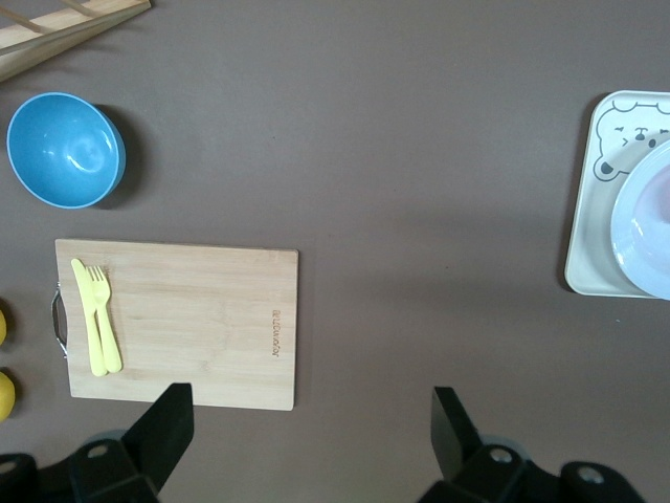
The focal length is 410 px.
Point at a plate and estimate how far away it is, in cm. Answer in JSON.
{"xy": [641, 214], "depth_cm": 54.0}
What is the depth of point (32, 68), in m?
0.511
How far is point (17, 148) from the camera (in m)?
0.483
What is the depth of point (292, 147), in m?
0.528
